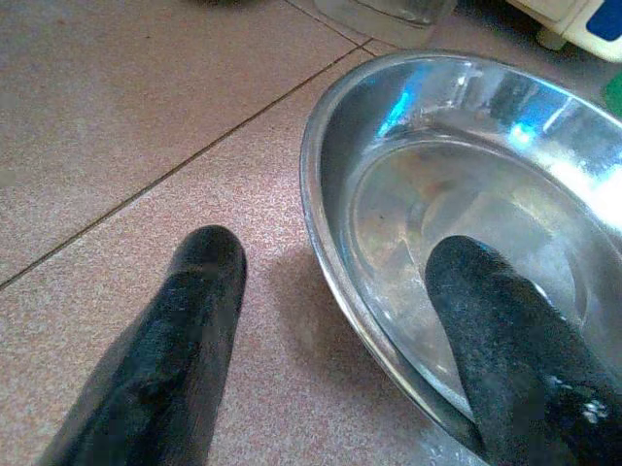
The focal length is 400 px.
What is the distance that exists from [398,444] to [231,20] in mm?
202

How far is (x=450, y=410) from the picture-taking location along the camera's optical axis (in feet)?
0.262

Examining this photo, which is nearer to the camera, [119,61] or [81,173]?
[81,173]

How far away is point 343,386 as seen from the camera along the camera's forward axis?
0.366 feet

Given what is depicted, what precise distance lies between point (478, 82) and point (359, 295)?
12.2cm

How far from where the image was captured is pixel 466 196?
16.9 cm

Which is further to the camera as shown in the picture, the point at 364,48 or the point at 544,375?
the point at 364,48

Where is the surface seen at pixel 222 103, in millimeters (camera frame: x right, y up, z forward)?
(-40, 55, 167)

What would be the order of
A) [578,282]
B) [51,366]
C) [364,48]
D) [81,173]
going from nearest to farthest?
[51,366] → [81,173] → [578,282] → [364,48]

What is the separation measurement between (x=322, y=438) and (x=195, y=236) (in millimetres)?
62

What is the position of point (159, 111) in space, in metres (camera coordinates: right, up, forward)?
(-0.062, 0.049, 0.157)

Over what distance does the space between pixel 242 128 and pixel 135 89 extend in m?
0.047

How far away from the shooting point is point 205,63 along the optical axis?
0.178 metres

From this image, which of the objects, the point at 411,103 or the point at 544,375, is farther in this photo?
the point at 411,103

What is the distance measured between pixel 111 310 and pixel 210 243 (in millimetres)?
43

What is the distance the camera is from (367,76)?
13.9cm

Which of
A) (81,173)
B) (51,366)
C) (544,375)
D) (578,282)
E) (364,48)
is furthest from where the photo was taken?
(364,48)

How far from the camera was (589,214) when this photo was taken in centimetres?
17.3

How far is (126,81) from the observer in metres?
0.162

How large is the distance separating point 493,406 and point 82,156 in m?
0.145

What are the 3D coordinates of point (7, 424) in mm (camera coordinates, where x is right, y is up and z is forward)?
(-72, -45, 92)

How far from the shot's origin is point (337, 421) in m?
0.106

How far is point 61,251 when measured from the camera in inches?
4.61
